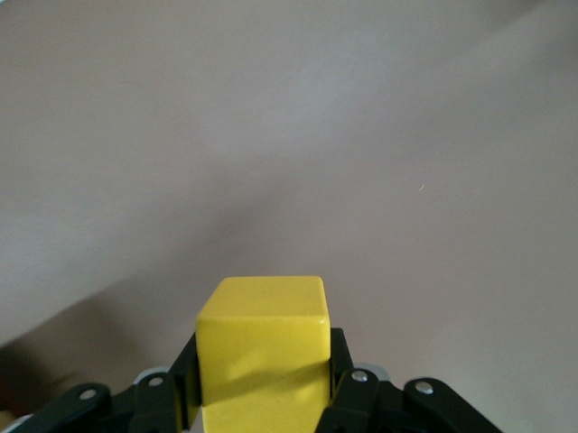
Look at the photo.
[request] What's the depth of the yellow block located at (263, 343) in this frame? [metres]
[reply] 0.127 metres
[request] Give me the range from the camera to the point at (494, 298). [metres]
[reply] 0.527 metres
[request] camera to the point at (120, 66) distance pls
[metres]
[reply] 0.429 metres
[request] Can you tell if the point at (526, 93) is closer to the camera than the point at (488, 373)? Write 1 for yes and 0 for no.
[reply] 1
